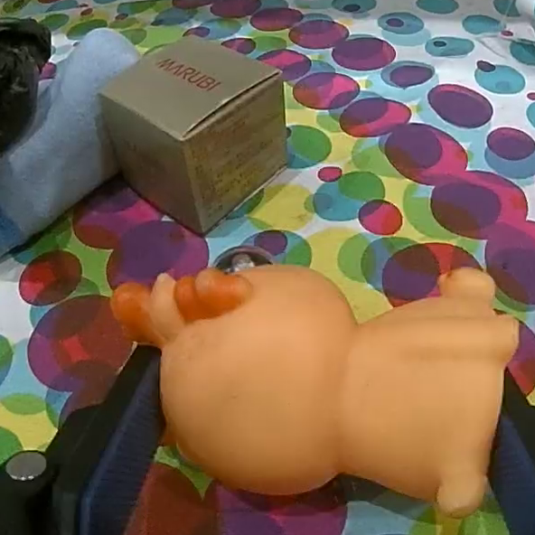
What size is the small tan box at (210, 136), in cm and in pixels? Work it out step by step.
Actual size ≈ 6.0 cm
Edges: (143, 55), (255, 190)
Size in the image = √((255 − 143)² + (190 − 55)²) = 175 px
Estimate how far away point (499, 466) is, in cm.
8.9
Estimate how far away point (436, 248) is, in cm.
17.3
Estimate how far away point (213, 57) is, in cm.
17.6
